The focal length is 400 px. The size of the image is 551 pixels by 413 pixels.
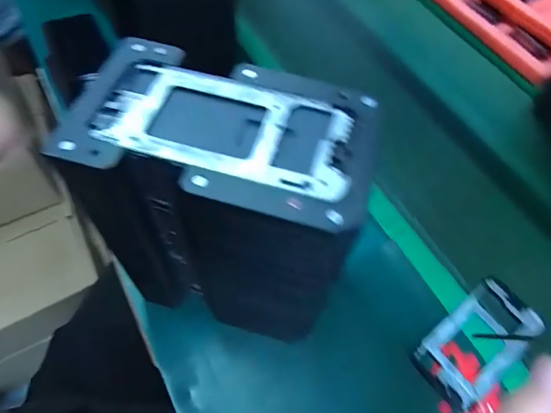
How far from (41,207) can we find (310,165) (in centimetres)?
73.6

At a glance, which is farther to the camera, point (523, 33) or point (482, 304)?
point (523, 33)

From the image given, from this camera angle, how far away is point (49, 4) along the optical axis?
903mm

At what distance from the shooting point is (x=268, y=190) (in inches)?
8.84

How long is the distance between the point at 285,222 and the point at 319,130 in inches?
2.81

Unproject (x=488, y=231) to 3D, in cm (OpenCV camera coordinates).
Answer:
(26.1, 3.0, 49.1)

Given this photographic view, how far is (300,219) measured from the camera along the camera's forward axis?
216mm

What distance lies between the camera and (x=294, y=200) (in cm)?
22.2

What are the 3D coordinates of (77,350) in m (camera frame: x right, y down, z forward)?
(-0.294, 0.214, 0.596)

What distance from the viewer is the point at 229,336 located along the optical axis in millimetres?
495

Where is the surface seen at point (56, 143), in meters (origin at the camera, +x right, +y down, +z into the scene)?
(-0.125, -0.036, 0.228)

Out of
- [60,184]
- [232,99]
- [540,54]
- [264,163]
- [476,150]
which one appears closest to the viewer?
[264,163]

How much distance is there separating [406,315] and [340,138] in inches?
12.92

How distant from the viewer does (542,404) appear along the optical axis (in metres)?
0.185

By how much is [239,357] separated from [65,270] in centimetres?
49.6

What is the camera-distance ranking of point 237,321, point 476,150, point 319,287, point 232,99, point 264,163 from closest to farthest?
point 264,163 < point 232,99 < point 319,287 < point 237,321 < point 476,150

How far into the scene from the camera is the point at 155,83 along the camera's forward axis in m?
0.267

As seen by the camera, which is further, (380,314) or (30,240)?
(30,240)

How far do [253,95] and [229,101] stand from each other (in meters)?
0.017

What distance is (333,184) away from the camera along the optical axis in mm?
230

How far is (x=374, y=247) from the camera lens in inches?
19.59

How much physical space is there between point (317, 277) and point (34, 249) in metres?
0.721
